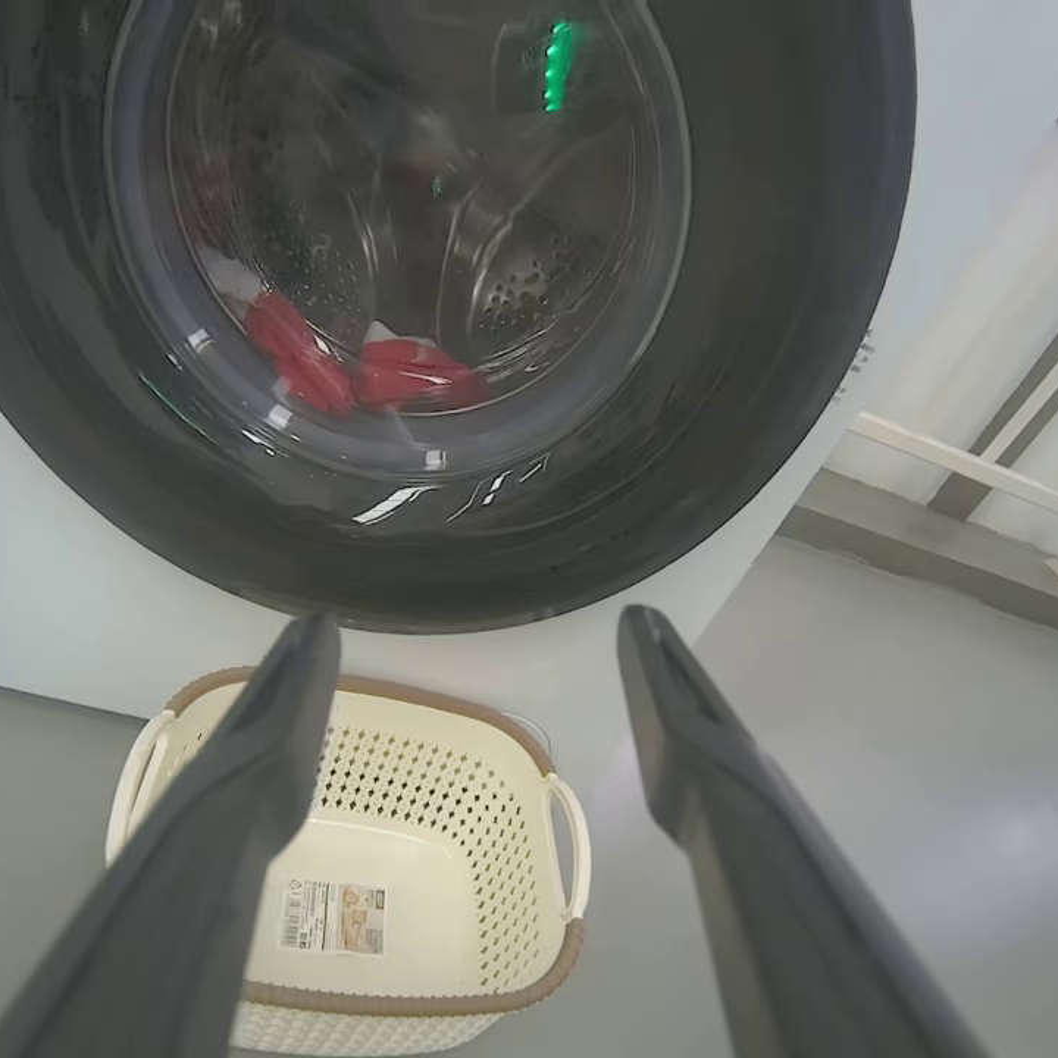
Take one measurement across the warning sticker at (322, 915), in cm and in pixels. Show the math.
Real span ~ 7.2 cm
Endpoints: (282, 913), (382, 920)
Apparent span = sqrt((382 - 282)**2 + (920 - 913)**2) = 100 px
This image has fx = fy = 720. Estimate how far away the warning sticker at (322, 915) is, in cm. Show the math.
Depth = focal length * real span / apparent span = 720 * 7.2 / 100 = 51.8 cm
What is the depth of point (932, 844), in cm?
79.8
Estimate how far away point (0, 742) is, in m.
0.545
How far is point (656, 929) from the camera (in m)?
0.598
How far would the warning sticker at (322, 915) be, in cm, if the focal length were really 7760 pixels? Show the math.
Depth = focal length * real span / apparent span = 7760 * 7.2 / 100 = 558.7 cm
